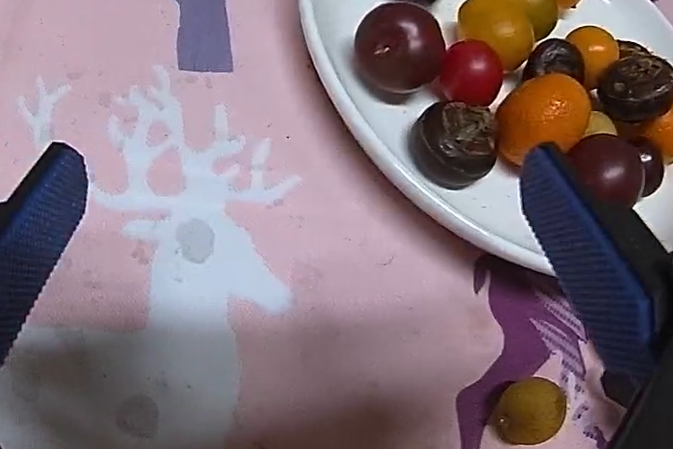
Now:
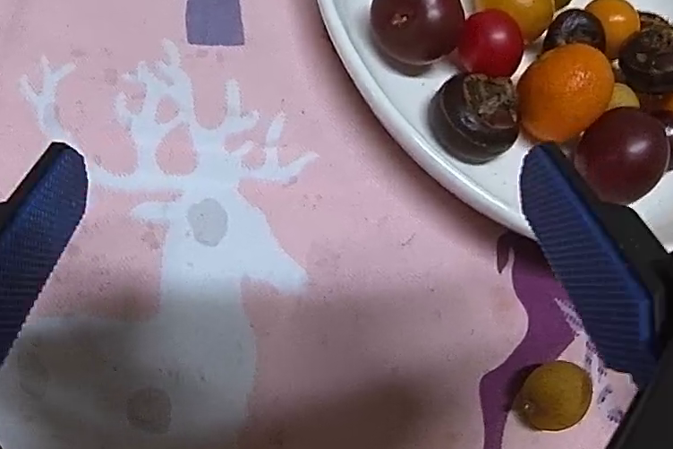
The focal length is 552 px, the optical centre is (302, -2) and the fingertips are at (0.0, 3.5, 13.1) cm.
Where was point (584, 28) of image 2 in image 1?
[563, 58]
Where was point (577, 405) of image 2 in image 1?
[552, 420]
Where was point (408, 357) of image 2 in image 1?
[387, 371]
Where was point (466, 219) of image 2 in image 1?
[445, 241]
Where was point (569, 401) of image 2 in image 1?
[544, 416]
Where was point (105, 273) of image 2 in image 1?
[97, 287]
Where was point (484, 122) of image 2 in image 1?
[462, 148]
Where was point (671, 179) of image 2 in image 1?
[648, 204]
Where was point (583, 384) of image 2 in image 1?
[559, 400]
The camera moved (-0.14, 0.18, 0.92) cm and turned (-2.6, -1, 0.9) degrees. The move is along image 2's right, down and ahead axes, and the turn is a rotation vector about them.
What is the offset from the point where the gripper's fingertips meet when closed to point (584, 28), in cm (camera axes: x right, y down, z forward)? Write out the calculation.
Match in image 1: (563, 58)
Lens distortion: too large to triangulate
Estimated depth ≈ 23.4 cm
Right of the camera ≈ 13.2 cm
Down from the camera ≈ 1.4 cm
Offset = (right, down, depth) − fingertips = (13.2, 1.4, 23.4) − (0.0, 3.5, 13.1) = (13.2, -2.1, 10.3) cm
Between the fingers? no
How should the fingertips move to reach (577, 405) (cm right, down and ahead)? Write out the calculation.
Match in image 1: (552, 420)
Lens distortion: too large to triangulate
Estimated depth ≈ 12.4 cm
Right of the camera ≈ 8.8 cm
Down from the camera ≈ 13.0 cm
Offset = (right, down, depth) − fingertips = (8.8, 13.0, 12.4) − (0.0, 3.5, 13.1) = (8.8, 9.5, -0.7) cm
Between the fingers? no
